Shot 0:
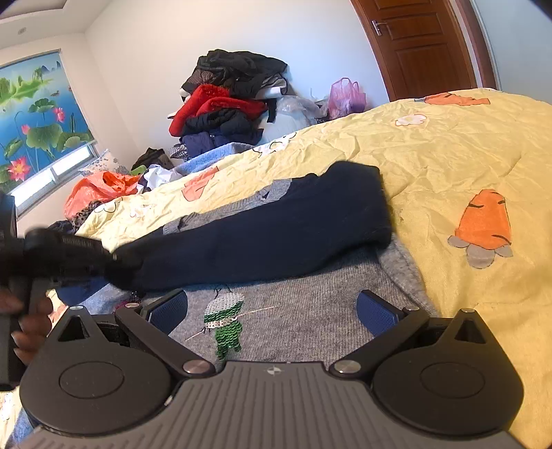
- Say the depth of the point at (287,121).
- 162cm.
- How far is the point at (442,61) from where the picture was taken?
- 144cm.
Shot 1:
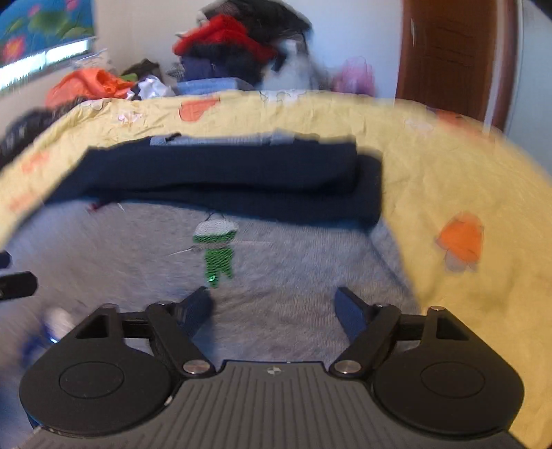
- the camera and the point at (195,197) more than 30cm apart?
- No.
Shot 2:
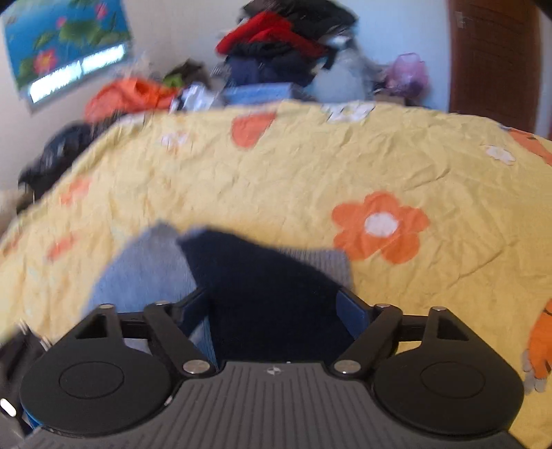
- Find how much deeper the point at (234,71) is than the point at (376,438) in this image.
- 130cm.
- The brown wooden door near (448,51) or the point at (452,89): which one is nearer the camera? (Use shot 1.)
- The brown wooden door near (448,51).
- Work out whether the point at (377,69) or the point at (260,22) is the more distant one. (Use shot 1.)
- The point at (377,69).
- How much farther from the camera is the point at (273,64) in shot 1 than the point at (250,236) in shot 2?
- 125cm.
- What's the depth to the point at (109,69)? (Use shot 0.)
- 205cm.
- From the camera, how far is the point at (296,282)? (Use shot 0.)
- 18cm.
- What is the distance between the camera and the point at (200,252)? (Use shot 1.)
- 18cm.
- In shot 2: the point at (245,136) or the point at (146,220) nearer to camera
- The point at (146,220).
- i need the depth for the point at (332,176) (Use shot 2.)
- 30cm.
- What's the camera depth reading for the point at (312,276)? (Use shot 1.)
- 16cm.
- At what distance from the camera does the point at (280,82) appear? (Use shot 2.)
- 134cm.
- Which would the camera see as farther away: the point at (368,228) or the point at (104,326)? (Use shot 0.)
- The point at (368,228).
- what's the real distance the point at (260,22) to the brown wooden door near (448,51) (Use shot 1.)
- 152cm.
